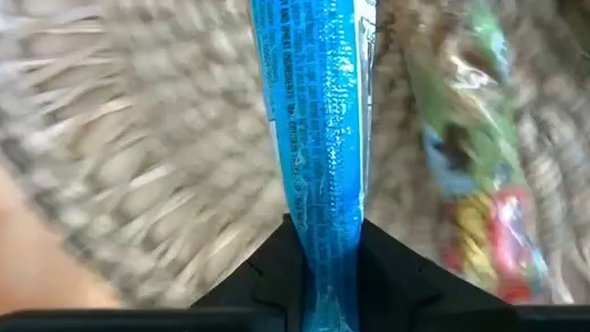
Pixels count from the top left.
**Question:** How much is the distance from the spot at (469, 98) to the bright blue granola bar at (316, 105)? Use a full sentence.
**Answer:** As the crow flies, the spot at (469, 98) to the bright blue granola bar at (316, 105) is 6.3 cm.

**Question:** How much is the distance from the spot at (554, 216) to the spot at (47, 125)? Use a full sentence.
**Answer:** As the crow flies, the spot at (554, 216) to the spot at (47, 125) is 21.2 cm.

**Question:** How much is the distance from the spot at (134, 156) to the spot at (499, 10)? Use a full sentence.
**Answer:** As the crow flies, the spot at (134, 156) to the spot at (499, 10) is 15.3 cm.

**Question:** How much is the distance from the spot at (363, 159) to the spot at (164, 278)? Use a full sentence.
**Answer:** As the crow flies, the spot at (363, 159) to the spot at (164, 278) is 12.3 cm.

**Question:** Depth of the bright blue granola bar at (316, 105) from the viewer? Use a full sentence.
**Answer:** The distance from the camera to the bright blue granola bar at (316, 105) is 7.5 cm.

